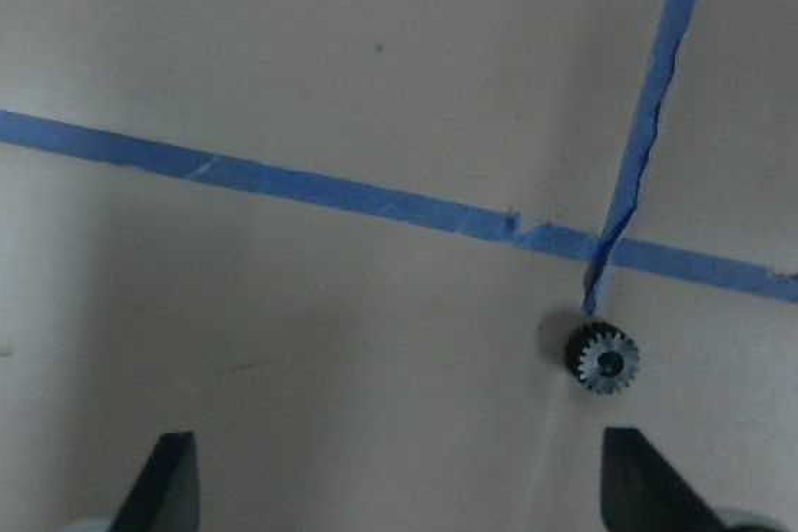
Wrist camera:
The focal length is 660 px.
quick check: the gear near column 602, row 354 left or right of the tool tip right
